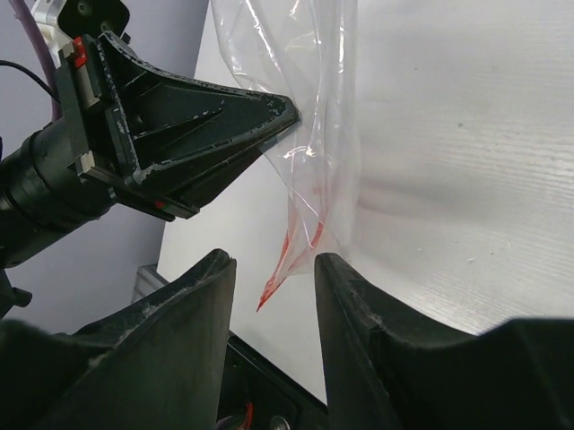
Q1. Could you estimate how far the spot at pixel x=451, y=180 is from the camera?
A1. 33.1 centimeters.

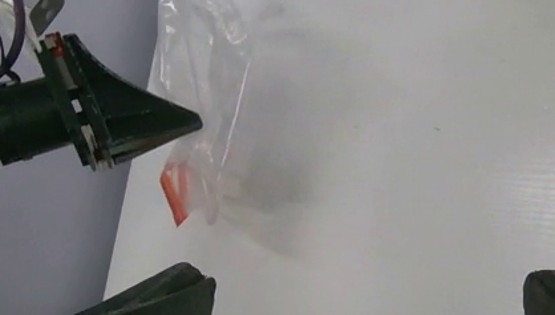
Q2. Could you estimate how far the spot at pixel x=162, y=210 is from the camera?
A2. 76.8 centimeters.

